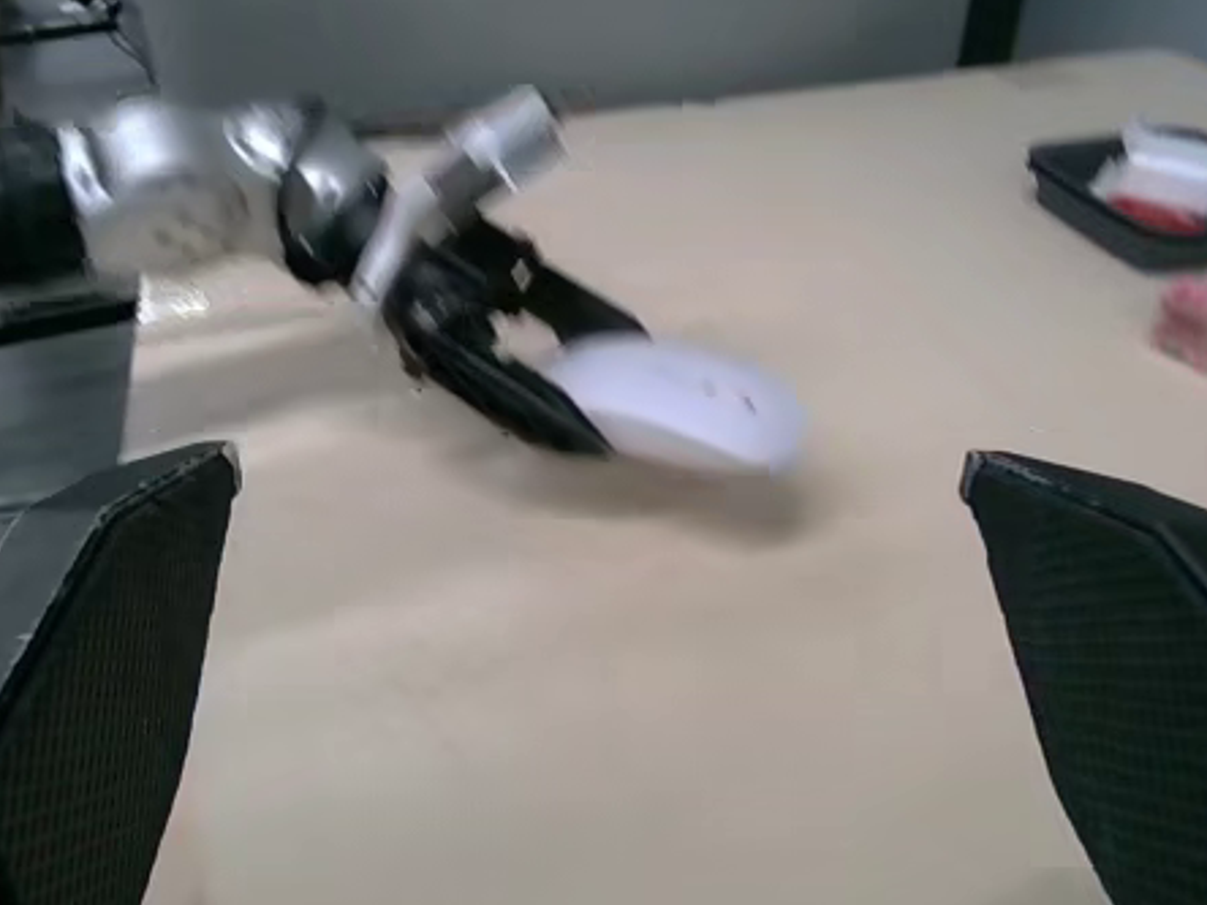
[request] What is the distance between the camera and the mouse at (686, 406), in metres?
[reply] About 0.393m.
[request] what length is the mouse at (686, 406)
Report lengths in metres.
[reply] About 0.092m.
